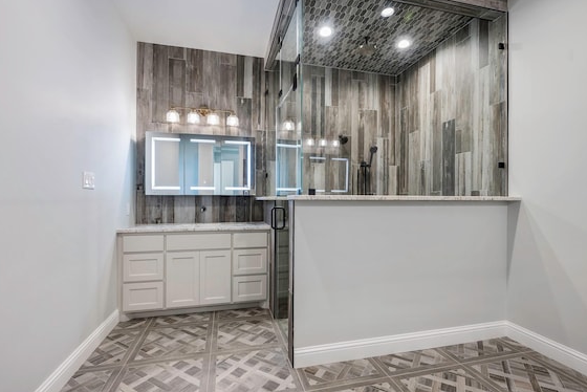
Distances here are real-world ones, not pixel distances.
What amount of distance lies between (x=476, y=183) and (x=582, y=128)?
0.84 m

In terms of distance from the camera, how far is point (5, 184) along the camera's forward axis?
1.29m

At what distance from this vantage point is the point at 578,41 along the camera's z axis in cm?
187

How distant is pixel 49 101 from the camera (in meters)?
1.61

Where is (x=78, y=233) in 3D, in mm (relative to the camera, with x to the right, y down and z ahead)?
(-1407, 244, 1926)

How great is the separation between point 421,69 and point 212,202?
9.48 feet

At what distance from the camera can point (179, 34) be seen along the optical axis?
10.0 feet

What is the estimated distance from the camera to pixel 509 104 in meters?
2.34

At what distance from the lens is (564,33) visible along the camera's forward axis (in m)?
1.95

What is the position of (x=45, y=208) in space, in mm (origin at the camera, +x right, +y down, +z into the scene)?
(-1328, 65, 1582)

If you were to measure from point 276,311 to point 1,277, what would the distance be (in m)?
1.88

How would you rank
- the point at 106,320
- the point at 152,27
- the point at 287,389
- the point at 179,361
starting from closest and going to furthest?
the point at 287,389 < the point at 179,361 < the point at 106,320 < the point at 152,27

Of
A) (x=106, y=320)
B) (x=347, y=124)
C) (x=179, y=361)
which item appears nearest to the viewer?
(x=179, y=361)

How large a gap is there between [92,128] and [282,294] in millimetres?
1965

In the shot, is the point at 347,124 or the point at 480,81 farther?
the point at 347,124

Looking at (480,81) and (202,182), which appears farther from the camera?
(202,182)

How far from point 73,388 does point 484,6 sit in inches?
153

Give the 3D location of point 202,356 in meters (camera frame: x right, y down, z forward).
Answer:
(-0.62, 1.11, 2.02)

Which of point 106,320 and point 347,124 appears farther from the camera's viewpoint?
point 347,124

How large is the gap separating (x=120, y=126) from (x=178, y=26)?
1155 millimetres

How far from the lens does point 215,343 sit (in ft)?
7.27

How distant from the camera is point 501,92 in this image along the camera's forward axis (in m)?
2.38

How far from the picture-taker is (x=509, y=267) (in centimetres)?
229
